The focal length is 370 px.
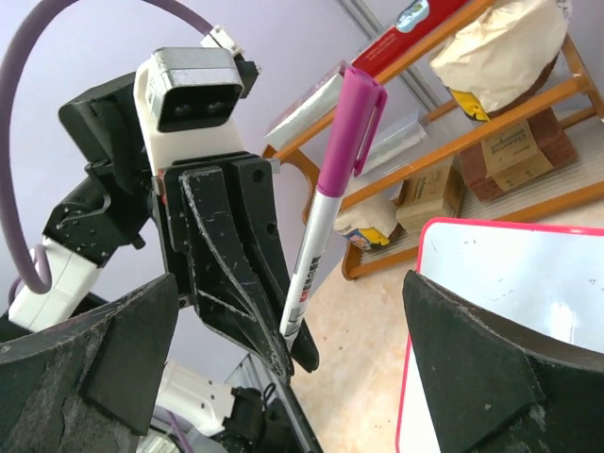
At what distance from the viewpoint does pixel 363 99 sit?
0.111 m

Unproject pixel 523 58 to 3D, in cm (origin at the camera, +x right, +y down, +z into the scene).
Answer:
(26.8, -20.7, 44.3)

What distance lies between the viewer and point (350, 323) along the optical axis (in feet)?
2.335

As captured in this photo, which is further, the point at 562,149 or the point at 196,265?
the point at 562,149

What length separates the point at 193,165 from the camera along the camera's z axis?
205 millimetres

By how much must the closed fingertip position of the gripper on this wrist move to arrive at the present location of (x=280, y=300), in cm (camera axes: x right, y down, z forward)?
(-0.8, 1.8, 5.2)

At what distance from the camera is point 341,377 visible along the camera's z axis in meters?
0.641

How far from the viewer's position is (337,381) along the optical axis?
64.2 centimetres

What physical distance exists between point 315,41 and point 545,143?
51.1 centimetres

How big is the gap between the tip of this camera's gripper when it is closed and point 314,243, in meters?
0.017

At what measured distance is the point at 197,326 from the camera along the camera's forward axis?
858 mm

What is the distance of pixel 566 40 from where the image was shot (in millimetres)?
460

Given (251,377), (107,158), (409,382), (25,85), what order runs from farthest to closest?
1. (251,377)
2. (25,85)
3. (409,382)
4. (107,158)

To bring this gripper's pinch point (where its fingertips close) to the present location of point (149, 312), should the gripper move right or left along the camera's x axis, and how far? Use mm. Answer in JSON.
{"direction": "left", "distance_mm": 45}

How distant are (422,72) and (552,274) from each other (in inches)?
27.80

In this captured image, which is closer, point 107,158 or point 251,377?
point 107,158

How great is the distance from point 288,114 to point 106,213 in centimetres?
43.7

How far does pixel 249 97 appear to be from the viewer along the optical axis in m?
0.780

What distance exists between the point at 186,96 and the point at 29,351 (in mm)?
137

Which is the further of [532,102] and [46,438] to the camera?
[532,102]

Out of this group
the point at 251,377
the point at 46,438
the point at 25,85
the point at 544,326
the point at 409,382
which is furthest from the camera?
the point at 251,377

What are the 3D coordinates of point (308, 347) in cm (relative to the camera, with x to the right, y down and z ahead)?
(0.3, 6.4, 20.0)

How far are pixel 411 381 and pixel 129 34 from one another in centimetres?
75.6

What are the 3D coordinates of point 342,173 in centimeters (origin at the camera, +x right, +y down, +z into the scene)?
(1.4, -2.0, 12.9)

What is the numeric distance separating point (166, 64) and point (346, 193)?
553 millimetres

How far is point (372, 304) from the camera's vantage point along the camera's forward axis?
698 millimetres

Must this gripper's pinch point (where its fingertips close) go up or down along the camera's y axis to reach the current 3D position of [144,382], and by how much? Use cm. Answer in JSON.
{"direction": "down", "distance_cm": 2.8}
